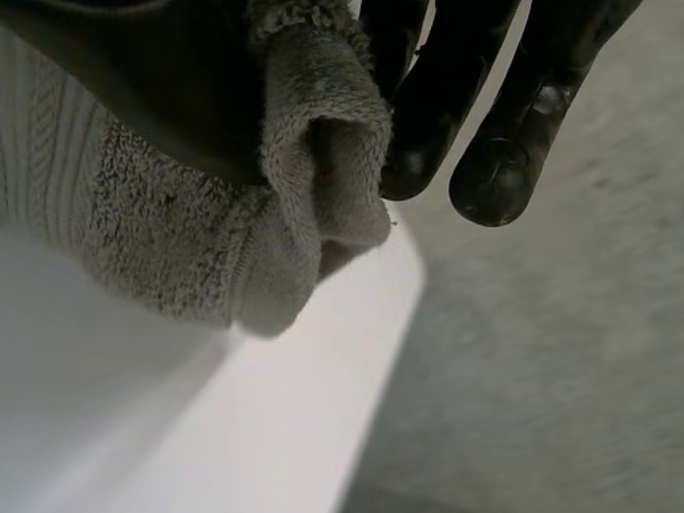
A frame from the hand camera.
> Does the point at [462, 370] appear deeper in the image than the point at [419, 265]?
Yes
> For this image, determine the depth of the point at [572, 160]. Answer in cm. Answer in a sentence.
The range from the camera to the point at [572, 160] is 54.2 cm.
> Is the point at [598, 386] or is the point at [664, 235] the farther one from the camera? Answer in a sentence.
Comparing how far the point at [598, 386] and the point at [664, 235] are from the camera, the farther is the point at [598, 386].
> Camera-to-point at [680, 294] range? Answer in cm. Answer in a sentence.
The point at [680, 294] sits 56.3 cm from the camera.
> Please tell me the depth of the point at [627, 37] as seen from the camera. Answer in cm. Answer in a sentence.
The point at [627, 37] appears at a camera distance of 48.4 cm.
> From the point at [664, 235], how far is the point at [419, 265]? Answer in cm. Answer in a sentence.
The point at [664, 235] and the point at [419, 265] sit about 25.1 cm from each other.
